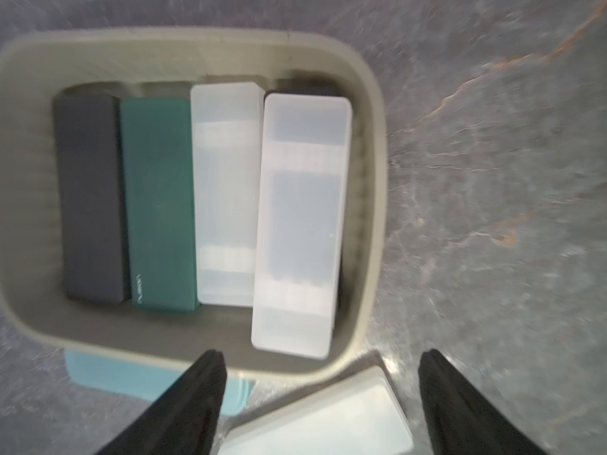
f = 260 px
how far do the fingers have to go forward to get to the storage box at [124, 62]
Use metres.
0.183 metres forward.
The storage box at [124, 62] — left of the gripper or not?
Yes.
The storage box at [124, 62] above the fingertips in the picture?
Yes.
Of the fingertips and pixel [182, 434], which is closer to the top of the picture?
The fingertips.
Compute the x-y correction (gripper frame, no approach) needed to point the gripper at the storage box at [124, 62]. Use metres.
0.166 metres left, 0.104 metres up.
